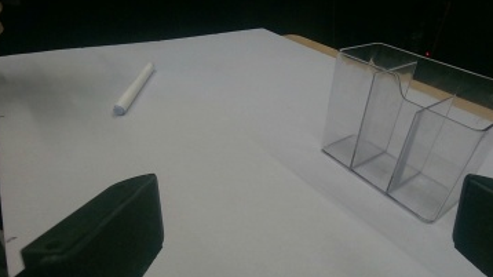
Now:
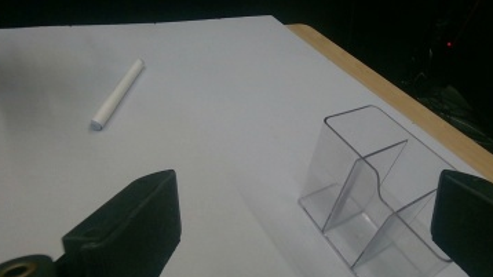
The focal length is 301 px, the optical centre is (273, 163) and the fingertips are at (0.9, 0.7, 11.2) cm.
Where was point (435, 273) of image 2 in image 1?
[471, 152]
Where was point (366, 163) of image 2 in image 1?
[386, 72]
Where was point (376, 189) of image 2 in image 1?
[399, 94]
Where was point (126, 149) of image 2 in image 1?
[149, 126]
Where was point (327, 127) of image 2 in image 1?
[341, 57]
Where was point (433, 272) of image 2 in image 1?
[469, 151]
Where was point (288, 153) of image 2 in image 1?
[302, 119]
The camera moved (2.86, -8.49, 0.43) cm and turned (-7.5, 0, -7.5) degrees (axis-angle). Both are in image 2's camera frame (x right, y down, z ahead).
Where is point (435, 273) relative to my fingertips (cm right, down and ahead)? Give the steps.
Match in image 1: (471, 152)
Lens distortion: small
Corrected for the turn = (471, 152) rotated by (7.5, 0, 7.5) degrees = (475, 139)
Shift in y = 139 - 273 = -134 px
Pixels from centre = 139 - 163 = -24 px
Depth = (focal length * move down - pixels from centre * move ahead) / shift = (301 * (-8.49) - (-24) * 0.43) / (-134) = (-2555.49 - (-10.32)) / (-134) = -2545.17 / (-134) = 19.0 cm
Right of the camera ~ 10.4 cm
Down from the camera ~ 7.0 cm
From the fingertips = (right, down, depth) - fingertips = (10.4, 7.0, 19.0) - (0.9, 0.7, 11.2) = (9.5, 6.3, 7.8) cm
Between the fingers? no
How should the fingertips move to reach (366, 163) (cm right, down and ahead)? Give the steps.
Match in image 1: (386, 72)
Lens distortion: small
Corrected for the turn = (386, 72) rotated by (7.5, 0, 7.5) degrees = (405, 44)
Shift in y = 44 - 163 = -119 px
Pixels from centre = 44 - 163 = -119 px
Depth = (focal length * move down - pixels from centre * move ahead) / shift = (301 * (-8.49) - (-119) * 0.43) / (-119) = (-2555.49 - (-51.17)) / (-119) = -2504.32 / (-119) = 21.0 cm
Right of the camera = (x - centre x) * depth / focal length = (366 - 273) * 21.0 / 301 = 6.5 cm
Down from the camera = (y - centre y) * depth / focal length = (163 - 163) * 21.0 / 301 = 0.0 cm
From the fingertips = (right, down, depth) - fingertips = (6.5, 0.0, 21.0) - (0.9, 0.7, 11.2) = (5.6, -0.7, 9.8) cm
Between the fingers? no
